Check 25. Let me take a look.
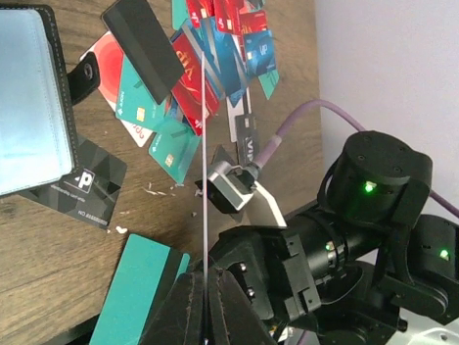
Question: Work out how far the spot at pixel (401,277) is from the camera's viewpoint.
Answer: It's 0.322 m away.

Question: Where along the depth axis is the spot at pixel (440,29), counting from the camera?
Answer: The depth is 0.644 m.

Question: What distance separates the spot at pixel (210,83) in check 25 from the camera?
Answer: 0.389 m from the camera.

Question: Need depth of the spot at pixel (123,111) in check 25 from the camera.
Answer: It's about 0.291 m away.

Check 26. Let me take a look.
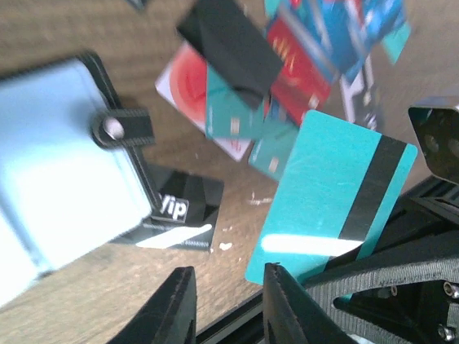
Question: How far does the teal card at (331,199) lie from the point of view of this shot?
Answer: The camera is 0.147 m from the teal card at (331,199).

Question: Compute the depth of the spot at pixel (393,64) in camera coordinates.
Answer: 0.368 m, roughly.

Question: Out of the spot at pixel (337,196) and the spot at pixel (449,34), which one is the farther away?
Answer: The spot at pixel (449,34) is more distant.

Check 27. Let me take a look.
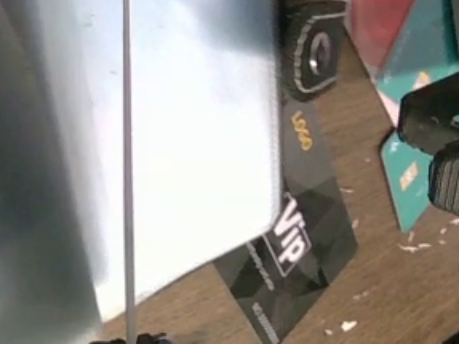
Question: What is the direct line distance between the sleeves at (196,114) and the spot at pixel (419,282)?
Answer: About 0.190 m, straight-line.

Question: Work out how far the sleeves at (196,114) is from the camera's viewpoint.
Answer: Estimated at 0.149 m.

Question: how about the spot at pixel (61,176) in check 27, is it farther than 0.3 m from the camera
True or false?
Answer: False

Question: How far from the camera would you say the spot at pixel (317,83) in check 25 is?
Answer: 0.689 m.

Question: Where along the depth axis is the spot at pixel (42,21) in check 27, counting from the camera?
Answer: Its depth is about 0.113 m.

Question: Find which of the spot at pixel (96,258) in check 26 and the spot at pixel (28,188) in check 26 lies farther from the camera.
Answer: My answer is the spot at pixel (96,258) in check 26.

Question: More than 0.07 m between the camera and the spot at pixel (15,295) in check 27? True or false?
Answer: True

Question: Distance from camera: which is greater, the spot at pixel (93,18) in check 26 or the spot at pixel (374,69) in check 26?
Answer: The more distant is the spot at pixel (374,69) in check 26.

